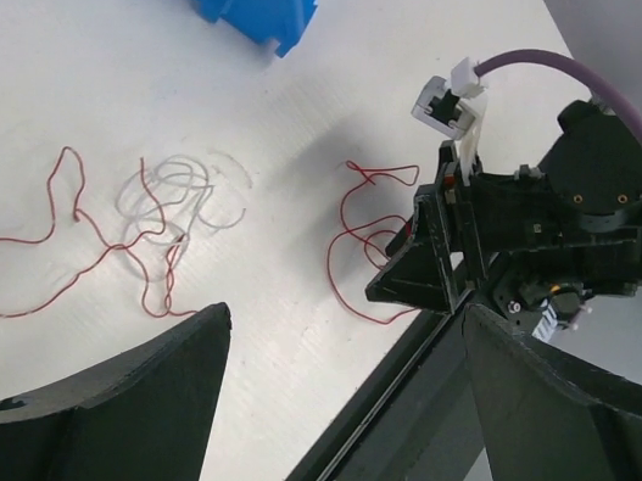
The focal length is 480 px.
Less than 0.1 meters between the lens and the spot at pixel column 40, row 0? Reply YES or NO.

NO.

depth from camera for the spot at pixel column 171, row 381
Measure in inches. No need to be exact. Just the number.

4

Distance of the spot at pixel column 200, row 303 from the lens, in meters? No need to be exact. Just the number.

0.38

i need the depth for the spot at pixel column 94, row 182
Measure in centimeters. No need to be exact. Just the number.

36

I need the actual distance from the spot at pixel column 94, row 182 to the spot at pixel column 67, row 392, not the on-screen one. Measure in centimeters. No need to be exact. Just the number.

31

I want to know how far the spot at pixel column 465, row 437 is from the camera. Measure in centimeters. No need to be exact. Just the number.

49

